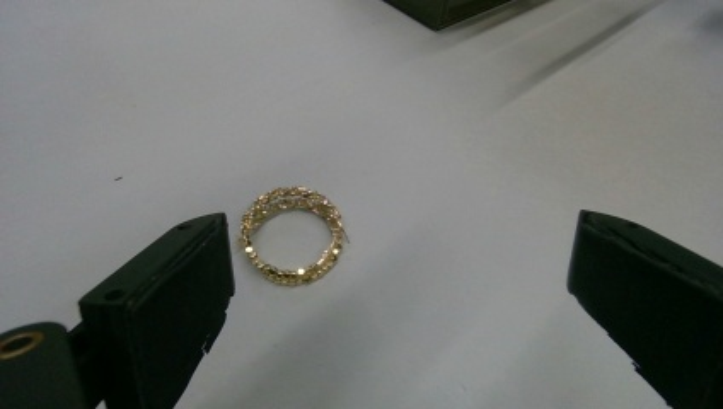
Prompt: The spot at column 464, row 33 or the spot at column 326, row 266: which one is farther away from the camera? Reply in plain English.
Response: The spot at column 464, row 33, by depth.

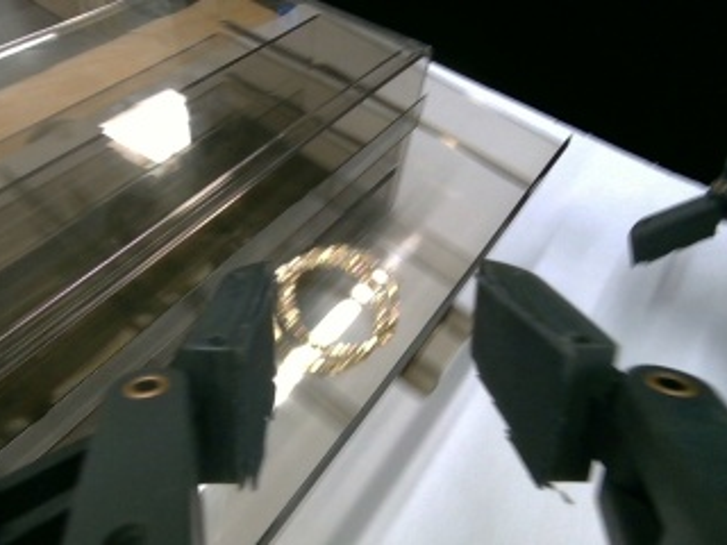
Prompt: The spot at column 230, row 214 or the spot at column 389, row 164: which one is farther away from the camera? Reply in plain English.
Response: The spot at column 389, row 164, by depth.

